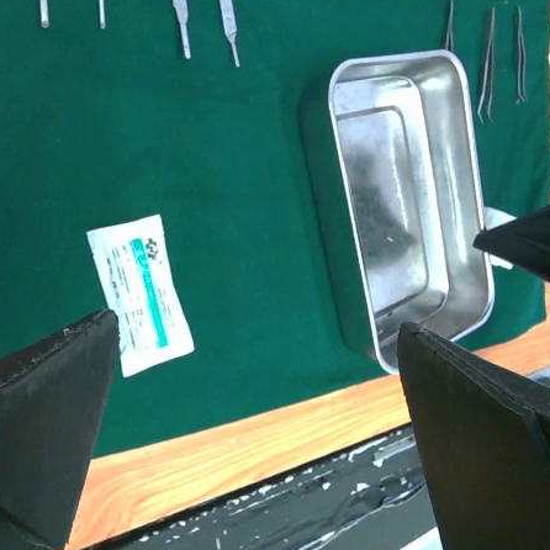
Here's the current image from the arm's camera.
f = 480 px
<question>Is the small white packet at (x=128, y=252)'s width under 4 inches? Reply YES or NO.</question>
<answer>YES.</answer>
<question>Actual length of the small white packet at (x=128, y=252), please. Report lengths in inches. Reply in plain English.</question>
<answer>The longest measurement of the small white packet at (x=128, y=252) is around 3.6 inches.</answer>
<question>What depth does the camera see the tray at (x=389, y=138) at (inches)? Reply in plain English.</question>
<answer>The tray at (x=389, y=138) has a depth from the camera of 16.4 inches.</answer>
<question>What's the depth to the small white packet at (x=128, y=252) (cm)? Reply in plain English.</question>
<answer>The camera sees the small white packet at (x=128, y=252) at a depth of 29.7 centimeters.</answer>
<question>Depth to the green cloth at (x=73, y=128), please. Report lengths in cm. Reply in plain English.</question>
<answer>From the lens, the green cloth at (x=73, y=128) is about 27.7 centimeters away.</answer>
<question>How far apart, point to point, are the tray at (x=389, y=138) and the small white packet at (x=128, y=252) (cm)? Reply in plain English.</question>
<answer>Measured in 3D, the distance from the tray at (x=389, y=138) to the small white packet at (x=128, y=252) is 25.0 centimeters.</answer>
